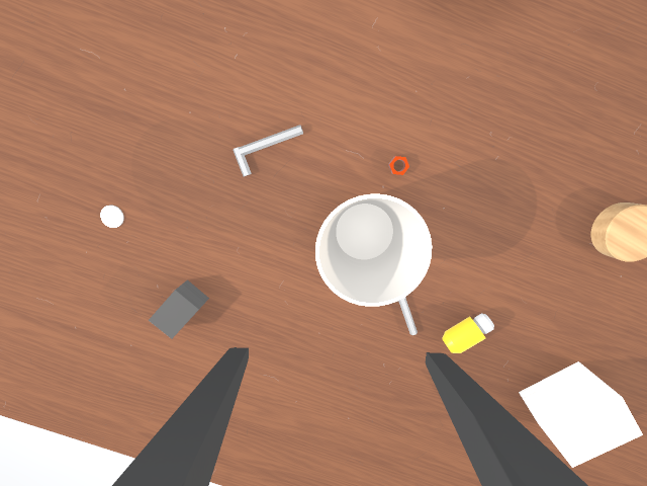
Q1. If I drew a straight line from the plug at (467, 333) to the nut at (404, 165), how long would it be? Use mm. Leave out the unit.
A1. 173

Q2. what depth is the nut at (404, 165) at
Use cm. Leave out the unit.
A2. 31

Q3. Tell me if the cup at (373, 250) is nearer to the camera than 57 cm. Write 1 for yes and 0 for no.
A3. 1

